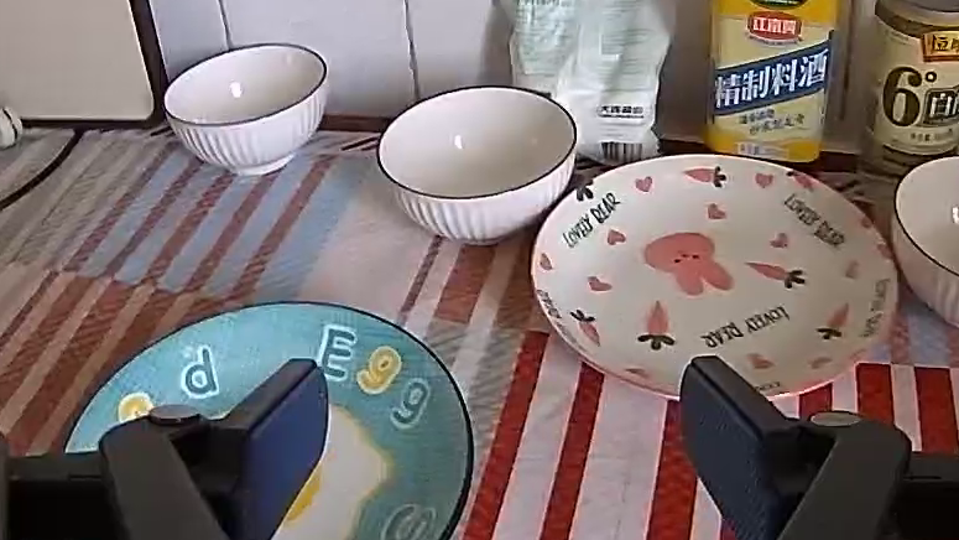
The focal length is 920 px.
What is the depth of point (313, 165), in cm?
64.8
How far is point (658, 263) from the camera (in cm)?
52.6
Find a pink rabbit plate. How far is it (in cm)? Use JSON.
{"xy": [714, 289], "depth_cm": 50.4}
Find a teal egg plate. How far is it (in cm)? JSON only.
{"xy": [392, 487], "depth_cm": 40.0}
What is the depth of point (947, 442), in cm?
40.9
